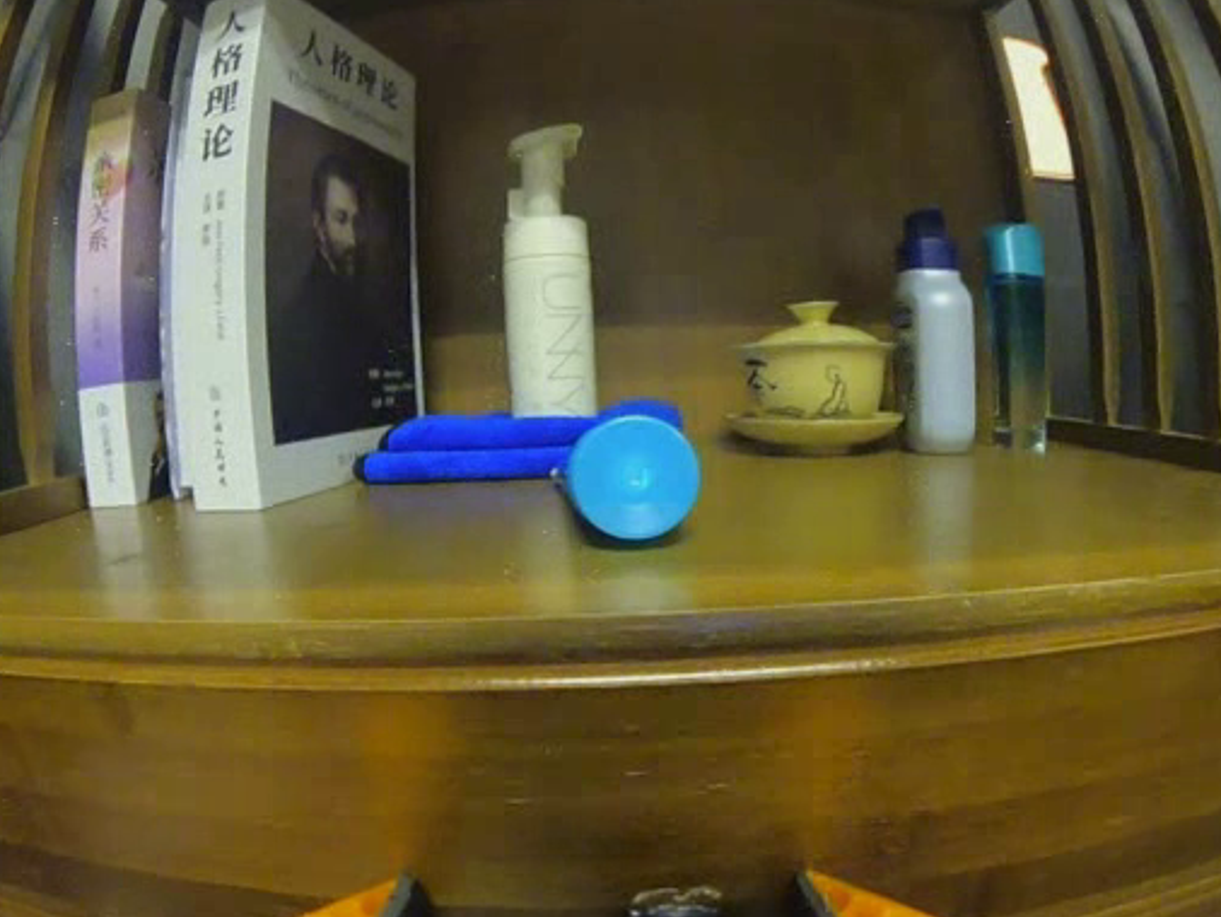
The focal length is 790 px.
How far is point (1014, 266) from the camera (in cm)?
35.9
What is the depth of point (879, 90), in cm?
41.5
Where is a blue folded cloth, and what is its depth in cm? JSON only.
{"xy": [481, 437], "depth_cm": 34.0}
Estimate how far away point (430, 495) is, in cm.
29.7
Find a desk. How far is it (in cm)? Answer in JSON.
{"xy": [968, 561], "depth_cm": 16.1}
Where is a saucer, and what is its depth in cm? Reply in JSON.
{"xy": [819, 435], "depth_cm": 35.8}
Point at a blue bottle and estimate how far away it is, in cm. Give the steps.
Pixel: (631, 474)
Endpoints: (561, 482), (700, 482)
Size in pixels = 700 - 561 = 139 px
Real size ~ 3.5 cm
Distance = focal length * real size / size in pixels = 790 * 3.5 / 139 = 19.9 cm
